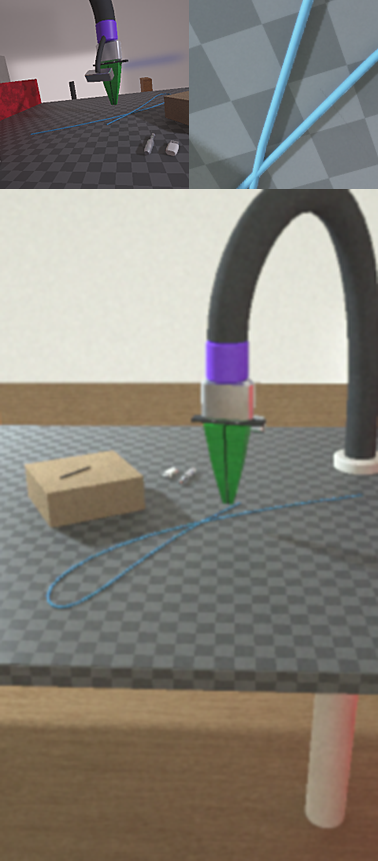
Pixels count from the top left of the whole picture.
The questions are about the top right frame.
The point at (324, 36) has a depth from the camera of 12 centimetres.
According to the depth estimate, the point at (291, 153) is 14 centimetres from the camera.
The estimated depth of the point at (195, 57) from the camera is 13 centimetres.
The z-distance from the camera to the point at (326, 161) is 14 centimetres.
